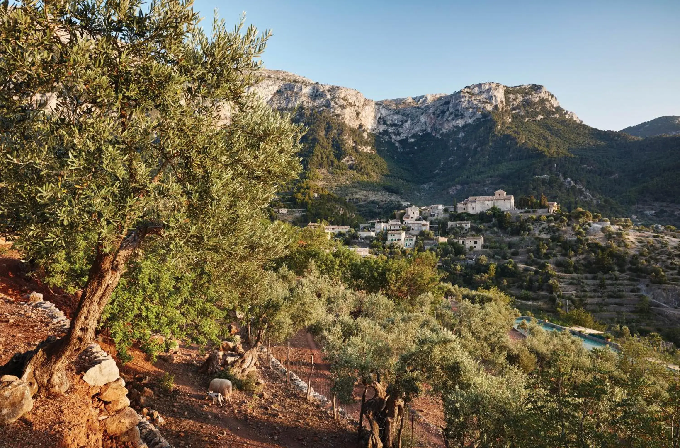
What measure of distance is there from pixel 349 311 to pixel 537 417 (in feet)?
66.7

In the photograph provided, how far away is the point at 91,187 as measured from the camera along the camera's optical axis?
228 inches

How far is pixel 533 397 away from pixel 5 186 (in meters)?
12.7

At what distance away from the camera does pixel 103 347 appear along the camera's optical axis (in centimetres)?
1204

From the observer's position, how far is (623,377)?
952 cm

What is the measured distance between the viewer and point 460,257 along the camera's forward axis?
261 ft

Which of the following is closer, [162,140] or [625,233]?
[162,140]

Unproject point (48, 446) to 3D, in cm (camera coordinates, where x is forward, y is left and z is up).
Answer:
(627, 557, -425)

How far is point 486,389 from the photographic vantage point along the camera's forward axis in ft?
35.3

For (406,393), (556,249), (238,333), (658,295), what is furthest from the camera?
(556,249)

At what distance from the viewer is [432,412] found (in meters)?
18.8

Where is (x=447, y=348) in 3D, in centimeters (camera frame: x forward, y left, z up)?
(1288, -422, -486)

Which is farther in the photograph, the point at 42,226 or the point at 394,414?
the point at 394,414

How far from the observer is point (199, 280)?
10992 millimetres

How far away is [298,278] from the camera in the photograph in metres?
37.2

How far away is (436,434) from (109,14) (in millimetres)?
19710

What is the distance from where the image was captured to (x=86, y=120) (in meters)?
6.16

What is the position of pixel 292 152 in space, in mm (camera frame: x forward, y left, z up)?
(8914, 1283, 1947)

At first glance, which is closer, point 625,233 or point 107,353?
point 107,353

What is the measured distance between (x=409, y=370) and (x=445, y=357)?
154 centimetres

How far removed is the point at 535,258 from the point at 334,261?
2231 inches

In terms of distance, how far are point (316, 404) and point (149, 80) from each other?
15.2m

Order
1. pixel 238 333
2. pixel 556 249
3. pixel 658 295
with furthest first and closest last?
1. pixel 556 249
2. pixel 658 295
3. pixel 238 333
